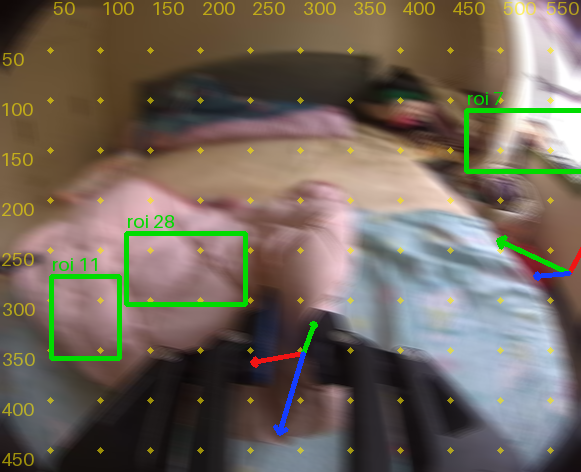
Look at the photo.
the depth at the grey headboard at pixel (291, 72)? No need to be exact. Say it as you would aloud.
One thousand four hundred nine millimetres.
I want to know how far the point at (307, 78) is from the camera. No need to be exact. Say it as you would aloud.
One thousand four hundred eighteen millimetres.
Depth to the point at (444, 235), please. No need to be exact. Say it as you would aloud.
Three hundred fifty-three millimetres.
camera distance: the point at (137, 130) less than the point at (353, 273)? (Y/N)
N.
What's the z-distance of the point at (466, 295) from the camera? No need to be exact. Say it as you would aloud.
Two hundred forty-four millimetres.
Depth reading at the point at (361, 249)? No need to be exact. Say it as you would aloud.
Three hundred forty millimetres.
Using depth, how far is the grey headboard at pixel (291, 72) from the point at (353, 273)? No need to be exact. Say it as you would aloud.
One thousand seven hundred fifty-two millimetres.
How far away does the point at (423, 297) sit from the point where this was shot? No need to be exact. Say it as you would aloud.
Two hundred fifty-five millimetres.
